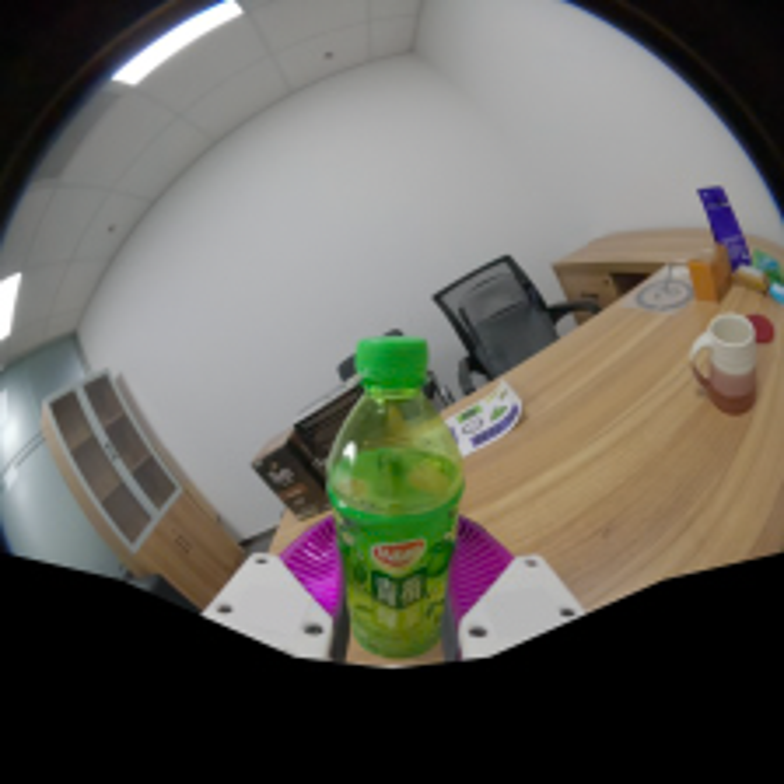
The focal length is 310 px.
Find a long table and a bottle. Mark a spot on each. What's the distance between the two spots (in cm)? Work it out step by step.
Long table: pixel (614, 439), depth ≈ 26.9 cm
Bottle: pixel (397, 502), depth ≈ 9.1 cm
Difference across the image ≈ 24.2 cm
Depth difference = 26.9 - 9.1 = 17.8 cm
Straight-line distance = sqrt(difference across the image^2 + depth difference^2) = sqrt(24.2^2 + 17.8^2) = 30.0 cm
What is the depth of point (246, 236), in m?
1.441
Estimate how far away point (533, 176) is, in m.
1.322
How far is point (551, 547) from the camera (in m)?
0.218
